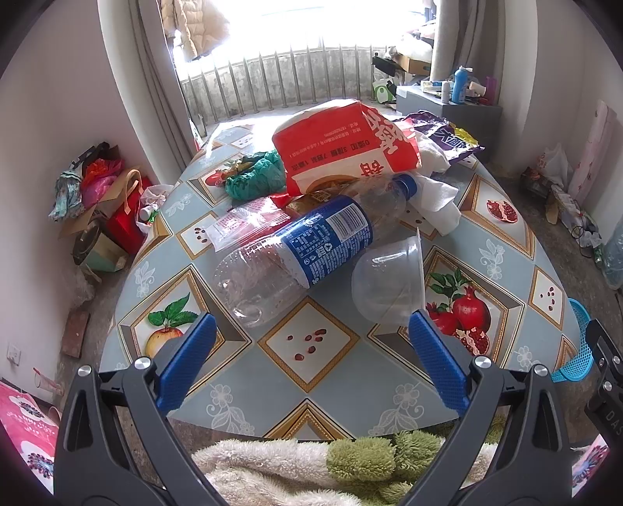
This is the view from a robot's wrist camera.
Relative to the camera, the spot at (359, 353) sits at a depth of 18.8 cm.
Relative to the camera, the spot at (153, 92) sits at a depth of 87.5 cm.
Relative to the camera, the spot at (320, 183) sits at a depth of 26.0 cm.
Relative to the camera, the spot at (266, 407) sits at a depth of 16.4 cm.
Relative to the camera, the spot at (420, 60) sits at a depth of 109.0 cm.
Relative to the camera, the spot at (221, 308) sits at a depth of 23.1 cm.
